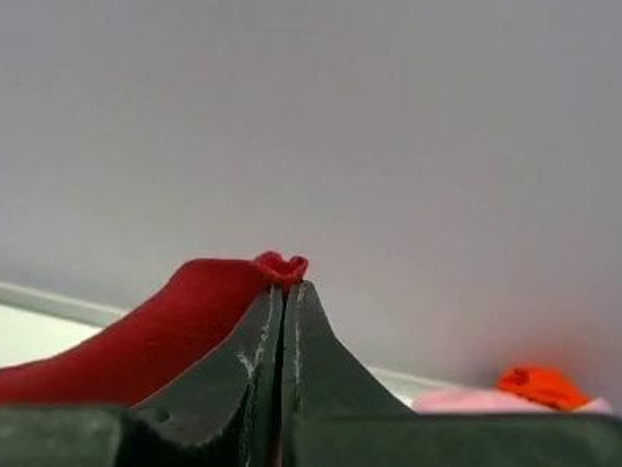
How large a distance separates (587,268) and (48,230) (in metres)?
0.667

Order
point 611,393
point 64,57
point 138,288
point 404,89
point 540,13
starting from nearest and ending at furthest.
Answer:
point 540,13, point 404,89, point 64,57, point 611,393, point 138,288

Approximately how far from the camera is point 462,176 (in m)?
0.606

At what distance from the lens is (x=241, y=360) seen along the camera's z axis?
9.6 centimetres

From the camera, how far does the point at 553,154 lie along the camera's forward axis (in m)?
0.565

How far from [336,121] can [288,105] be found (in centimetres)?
4.9

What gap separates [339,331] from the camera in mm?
810

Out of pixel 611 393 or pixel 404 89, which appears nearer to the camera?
pixel 404 89

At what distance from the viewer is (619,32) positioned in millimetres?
480

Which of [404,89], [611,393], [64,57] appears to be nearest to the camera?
[404,89]

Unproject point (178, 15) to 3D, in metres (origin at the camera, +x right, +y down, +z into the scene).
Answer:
(-0.123, -0.202, 0.572)

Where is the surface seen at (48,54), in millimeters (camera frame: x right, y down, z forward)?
(-274, -187, 644)

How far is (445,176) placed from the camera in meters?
0.611

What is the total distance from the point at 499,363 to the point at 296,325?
0.708 meters

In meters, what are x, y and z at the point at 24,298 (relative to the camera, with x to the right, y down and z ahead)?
(-0.427, 0.097, 0.933)

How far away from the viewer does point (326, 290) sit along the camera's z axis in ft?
2.507

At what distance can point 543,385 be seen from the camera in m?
0.717

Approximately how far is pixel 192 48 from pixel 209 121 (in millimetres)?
80

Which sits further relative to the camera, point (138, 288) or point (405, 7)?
point (138, 288)

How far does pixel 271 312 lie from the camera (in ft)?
0.394

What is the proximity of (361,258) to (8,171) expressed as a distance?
456 mm

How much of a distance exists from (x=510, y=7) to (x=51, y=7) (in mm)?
431

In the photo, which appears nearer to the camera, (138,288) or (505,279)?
(505,279)
